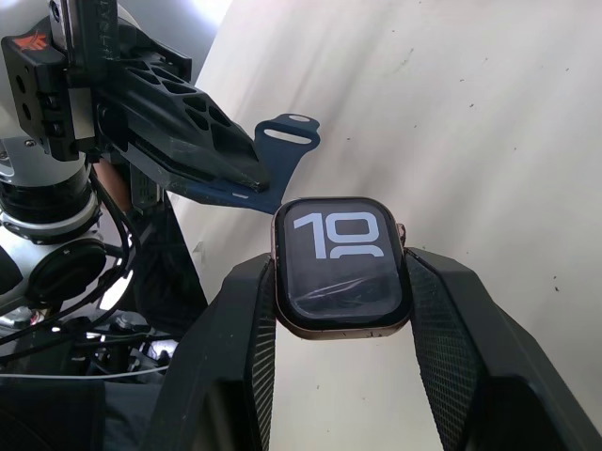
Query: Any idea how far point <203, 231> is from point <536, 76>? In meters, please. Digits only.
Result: 0.31
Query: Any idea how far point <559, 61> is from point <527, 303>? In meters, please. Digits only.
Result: 0.09
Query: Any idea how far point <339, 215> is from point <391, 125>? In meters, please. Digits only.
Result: 0.12
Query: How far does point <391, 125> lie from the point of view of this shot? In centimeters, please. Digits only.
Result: 20
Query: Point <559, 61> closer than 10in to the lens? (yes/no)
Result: yes
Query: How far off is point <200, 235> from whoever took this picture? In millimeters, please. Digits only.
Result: 381
